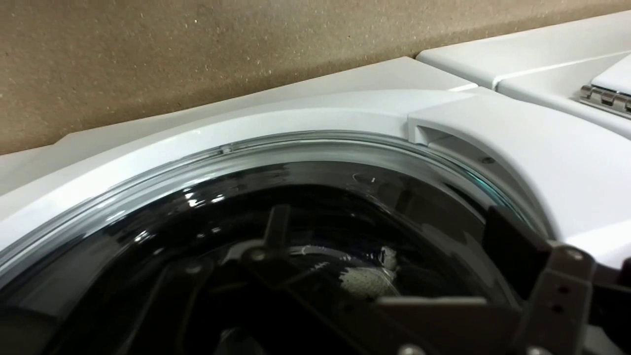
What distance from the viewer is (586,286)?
96mm

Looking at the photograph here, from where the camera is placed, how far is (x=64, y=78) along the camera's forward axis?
640 millimetres

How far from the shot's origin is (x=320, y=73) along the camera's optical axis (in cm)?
72.5

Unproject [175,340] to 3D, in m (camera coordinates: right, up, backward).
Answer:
(-0.032, -0.036, -0.081)

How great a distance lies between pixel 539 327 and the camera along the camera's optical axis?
0.257ft

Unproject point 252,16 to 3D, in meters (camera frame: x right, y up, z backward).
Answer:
(-0.119, 0.292, -0.648)

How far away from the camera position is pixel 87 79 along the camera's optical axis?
64.7cm

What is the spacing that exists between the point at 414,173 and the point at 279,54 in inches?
17.62

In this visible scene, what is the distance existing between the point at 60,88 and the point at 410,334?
0.772 metres

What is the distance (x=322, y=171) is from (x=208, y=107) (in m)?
0.369

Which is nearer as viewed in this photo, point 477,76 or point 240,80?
point 477,76

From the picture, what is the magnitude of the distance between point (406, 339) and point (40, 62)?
77.7 cm

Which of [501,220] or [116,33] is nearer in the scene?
[501,220]

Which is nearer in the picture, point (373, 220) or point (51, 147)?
point (373, 220)

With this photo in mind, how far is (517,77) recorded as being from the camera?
508mm

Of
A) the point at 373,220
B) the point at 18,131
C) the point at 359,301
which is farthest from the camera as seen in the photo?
the point at 18,131

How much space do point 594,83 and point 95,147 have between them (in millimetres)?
686

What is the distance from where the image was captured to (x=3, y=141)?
0.676m

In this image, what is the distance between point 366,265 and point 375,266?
10 mm

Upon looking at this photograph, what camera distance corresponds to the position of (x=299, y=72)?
0.714 m

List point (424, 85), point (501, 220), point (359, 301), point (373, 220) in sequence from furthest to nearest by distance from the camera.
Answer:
point (424, 85) → point (373, 220) → point (501, 220) → point (359, 301)

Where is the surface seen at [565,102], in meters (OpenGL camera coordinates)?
(0.275, 0.086, -0.404)

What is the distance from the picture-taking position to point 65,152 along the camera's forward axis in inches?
23.53
